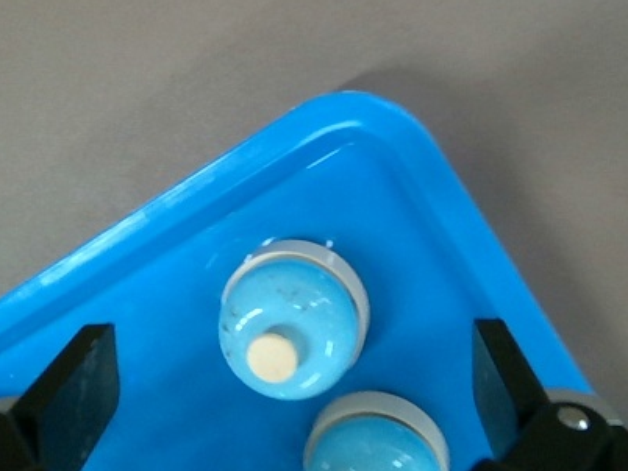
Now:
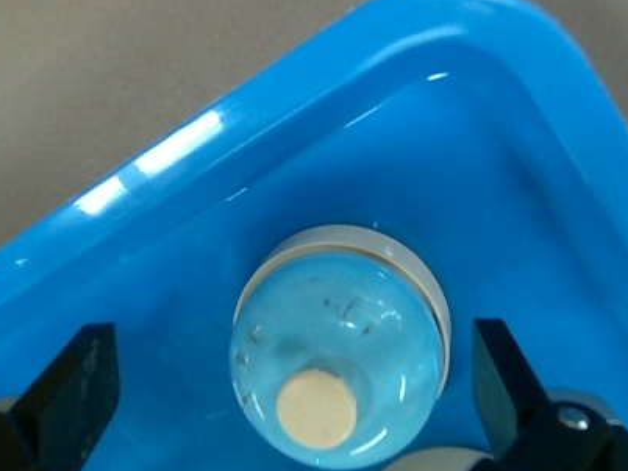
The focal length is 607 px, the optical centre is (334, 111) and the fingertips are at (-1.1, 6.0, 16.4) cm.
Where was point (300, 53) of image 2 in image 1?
[265, 132]
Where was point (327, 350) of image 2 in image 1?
[279, 321]
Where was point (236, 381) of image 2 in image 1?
[222, 342]
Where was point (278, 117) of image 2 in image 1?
[252, 171]
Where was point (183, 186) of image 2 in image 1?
[189, 214]
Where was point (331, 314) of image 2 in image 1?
[282, 298]
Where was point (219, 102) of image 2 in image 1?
[213, 161]
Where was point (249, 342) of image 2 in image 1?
[230, 316]
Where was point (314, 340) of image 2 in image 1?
[271, 315]
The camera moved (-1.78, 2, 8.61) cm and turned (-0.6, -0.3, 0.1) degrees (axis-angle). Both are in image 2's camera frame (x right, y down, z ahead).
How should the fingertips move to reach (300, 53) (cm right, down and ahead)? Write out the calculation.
Match in image 1: (265, 132)
Lens distortion: small
With the camera's turn undone = (265, 132) rotated by (0.6, 0.3, -0.1) degrees = (268, 126)
Parallax in y = 126 − 53 = 73 px
Pixels from centre = 126 − 111 = 15 px
Depth = (focal length × move down − pixels from centre × move ahead) / parallax = (607 × 2 − 15 × 8.61) / 73 = (1214 − 129.15) / 73 = 1084.85 / 73 = 14.9 cm
Right of the camera = (x − centre x) × depth / focal length = (300 − 334) × 14.9 / 607 = -0.8 cm
Down from the camera = (y − centre y) × depth / focal length = (53 − 111) × 14.9 / 607 = -1.4 cm
From the fingertips = (right, down, depth) − fingertips = (-0.8, -1.4, 14.9) − (-1.1, 6.0, 16.4) = (0.3, -7.4, -1.5) cm
If I closed now, would that point be between the fingertips? no
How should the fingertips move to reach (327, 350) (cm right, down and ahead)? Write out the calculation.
Match in image 1: (279, 321)
Lens distortion: small
With the camera's turn undone = (279, 321) rotated by (0.6, 0.3, -0.1) degrees = (283, 314)
Parallax in x = 283 − 327 = -44 px
Pixels from centre = 283 − 334 = -51 px
Depth = (focal length × move right − pixels from centre × move ahead) / parallax = (607 × (-1.78) − (-51) × 8.61) / (-44) = (-1080.46 − (-439.11)) / (-44) = -641.35 / (-44) = 14.6 cm
Right of the camera = (x − centre x) × depth / focal length = (327 − 334) × 14.6 / 607 = -0.2 cm
Down from the camera = (y − centre y) × depth / focal length = (350 − 111) × 14.6 / 607 = 5.7 cm
From the fingertips = (right, down, depth) − fingertips = (-0.2, 5.7, 14.6) − (-1.1, 6.0, 16.4) = (0.9, -0.3, -1.8) cm
If I closed now, would that point be between the fingertips? yes
